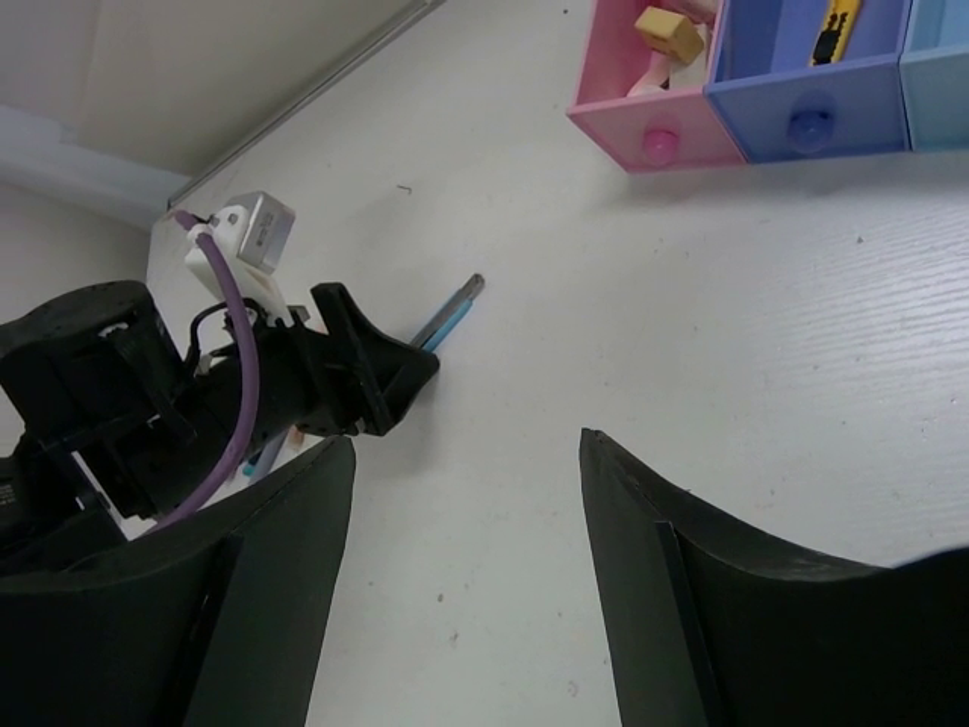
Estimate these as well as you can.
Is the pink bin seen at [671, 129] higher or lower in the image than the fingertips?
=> The pink bin seen at [671, 129] is higher in the image.
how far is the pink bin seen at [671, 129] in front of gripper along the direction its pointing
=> 8.3 in forward.
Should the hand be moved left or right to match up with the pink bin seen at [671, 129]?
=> Pretty sure it's right.
